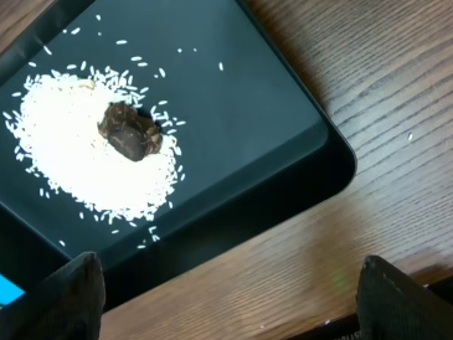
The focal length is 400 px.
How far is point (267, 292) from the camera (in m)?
0.361
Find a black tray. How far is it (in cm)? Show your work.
Position in the image: (269, 160)
Edge pixels: (18, 38), (223, 251)
Span in pixels = √((223 − 18)² + (251 − 38)²) = 296 px
Physical span ≈ 19.9 cm
Distance from the camera = focal length × physical span / span in pixels = 400 × 19.9 / 296 = 26.9 cm
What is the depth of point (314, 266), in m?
0.342
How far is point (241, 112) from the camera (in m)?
0.271
